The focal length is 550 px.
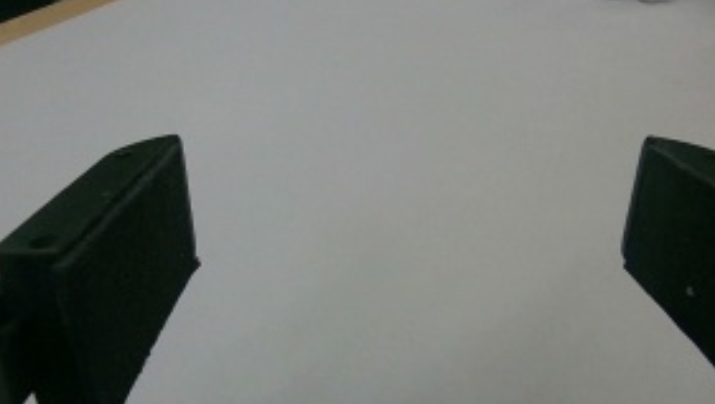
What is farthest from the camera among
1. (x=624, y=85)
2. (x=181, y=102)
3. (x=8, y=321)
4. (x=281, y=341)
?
(x=181, y=102)

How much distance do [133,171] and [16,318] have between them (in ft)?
0.090

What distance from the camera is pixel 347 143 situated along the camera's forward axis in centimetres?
27.1

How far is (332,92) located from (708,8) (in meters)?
0.230

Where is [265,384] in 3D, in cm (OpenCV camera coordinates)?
(-3.0, 6.1, 18.5)

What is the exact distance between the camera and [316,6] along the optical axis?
386 millimetres

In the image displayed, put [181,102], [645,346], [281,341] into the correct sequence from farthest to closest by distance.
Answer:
[181,102] > [281,341] > [645,346]

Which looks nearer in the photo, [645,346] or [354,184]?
[645,346]

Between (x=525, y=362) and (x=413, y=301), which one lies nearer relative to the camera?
(x=525, y=362)

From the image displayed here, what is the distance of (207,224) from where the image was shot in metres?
0.243

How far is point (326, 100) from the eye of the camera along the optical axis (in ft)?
0.982

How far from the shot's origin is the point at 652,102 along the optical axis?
10.35 inches

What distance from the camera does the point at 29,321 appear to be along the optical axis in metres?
0.070

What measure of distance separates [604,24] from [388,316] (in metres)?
0.234

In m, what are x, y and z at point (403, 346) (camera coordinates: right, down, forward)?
(0.016, 0.049, 0.188)

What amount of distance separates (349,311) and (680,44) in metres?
0.239

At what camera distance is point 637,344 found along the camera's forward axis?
0.580ft

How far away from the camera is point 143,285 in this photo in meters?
0.086

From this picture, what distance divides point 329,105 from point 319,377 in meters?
0.157

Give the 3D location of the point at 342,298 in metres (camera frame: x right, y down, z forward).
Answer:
(-0.006, 0.036, 0.206)

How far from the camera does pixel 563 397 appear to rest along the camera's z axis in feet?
0.551

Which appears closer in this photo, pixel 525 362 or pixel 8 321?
pixel 8 321

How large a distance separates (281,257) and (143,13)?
0.288 meters
